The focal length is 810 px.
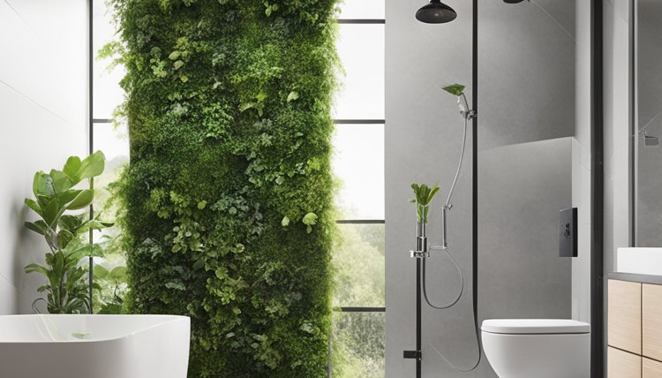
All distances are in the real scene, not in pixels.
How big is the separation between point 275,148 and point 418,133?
0.91 m

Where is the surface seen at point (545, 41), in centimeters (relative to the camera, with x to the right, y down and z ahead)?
(114, -78, 430)

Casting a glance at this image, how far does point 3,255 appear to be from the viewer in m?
4.65

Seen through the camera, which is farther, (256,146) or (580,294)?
(256,146)

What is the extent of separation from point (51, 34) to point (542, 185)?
10.6 feet

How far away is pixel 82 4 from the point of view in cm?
582

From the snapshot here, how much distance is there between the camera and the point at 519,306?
4211mm

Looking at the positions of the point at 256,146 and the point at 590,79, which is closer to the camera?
the point at 590,79

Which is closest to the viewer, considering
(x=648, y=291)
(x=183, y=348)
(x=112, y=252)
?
(x=648, y=291)

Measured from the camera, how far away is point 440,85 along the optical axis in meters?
4.60

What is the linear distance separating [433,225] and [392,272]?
79 cm

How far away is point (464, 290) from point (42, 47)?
3013 mm

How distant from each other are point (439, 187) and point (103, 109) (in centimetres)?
280

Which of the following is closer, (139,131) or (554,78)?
(554,78)

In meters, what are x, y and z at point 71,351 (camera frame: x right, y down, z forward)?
(-0.95, 0.60, 3.02)

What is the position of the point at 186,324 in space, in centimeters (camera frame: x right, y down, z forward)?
(-74, 70, 418)

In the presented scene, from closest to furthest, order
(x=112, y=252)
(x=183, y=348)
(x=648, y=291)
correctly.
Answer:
(x=648, y=291) < (x=183, y=348) < (x=112, y=252)

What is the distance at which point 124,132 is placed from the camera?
5.39 metres

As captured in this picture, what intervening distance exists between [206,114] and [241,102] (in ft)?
0.78

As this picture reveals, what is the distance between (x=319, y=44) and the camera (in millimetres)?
5178

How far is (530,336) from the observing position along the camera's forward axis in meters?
3.99

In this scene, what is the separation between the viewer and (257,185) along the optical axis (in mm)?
5146

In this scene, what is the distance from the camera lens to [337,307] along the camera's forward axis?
5.12 metres
